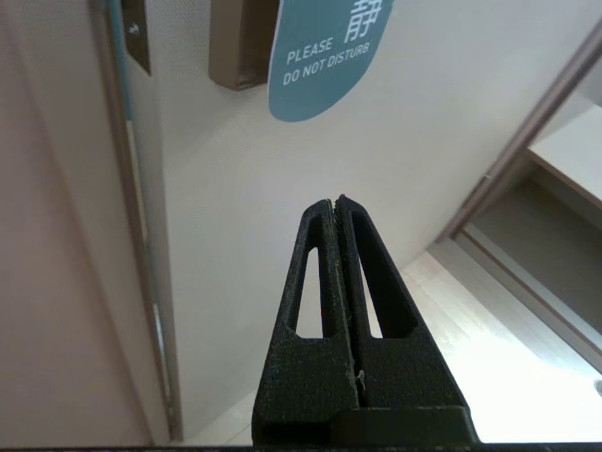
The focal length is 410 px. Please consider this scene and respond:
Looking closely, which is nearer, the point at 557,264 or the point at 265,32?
the point at 265,32

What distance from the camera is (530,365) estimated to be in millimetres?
1098

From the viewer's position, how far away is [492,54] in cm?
55.3

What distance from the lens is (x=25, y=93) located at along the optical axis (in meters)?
0.233

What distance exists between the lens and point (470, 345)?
3.609 ft

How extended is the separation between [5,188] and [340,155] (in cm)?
31.0

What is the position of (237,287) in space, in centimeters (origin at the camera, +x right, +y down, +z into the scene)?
(-8.0, 7.7, 50.8)

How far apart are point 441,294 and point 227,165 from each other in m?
0.989

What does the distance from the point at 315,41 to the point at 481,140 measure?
0.705 metres

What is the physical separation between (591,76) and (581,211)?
651 mm

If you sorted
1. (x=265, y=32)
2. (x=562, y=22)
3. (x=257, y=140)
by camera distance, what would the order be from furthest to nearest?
(x=562, y=22) → (x=257, y=140) → (x=265, y=32)

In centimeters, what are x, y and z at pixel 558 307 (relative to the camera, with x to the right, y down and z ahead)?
(73.8, 23.5, 116.6)

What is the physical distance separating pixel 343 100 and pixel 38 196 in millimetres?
264

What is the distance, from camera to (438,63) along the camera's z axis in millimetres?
464

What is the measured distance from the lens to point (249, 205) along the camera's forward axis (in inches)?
15.78

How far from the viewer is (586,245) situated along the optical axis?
133.7cm

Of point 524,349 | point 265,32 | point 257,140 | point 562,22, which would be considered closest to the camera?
point 265,32

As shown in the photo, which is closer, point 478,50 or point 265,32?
point 265,32

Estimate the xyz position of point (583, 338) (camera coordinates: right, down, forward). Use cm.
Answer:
(78.8, 31.4, 113.2)

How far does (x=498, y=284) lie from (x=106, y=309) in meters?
1.148

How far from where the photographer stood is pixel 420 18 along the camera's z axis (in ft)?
1.247

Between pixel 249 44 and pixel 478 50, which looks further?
pixel 478 50

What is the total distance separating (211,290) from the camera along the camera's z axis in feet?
1.534
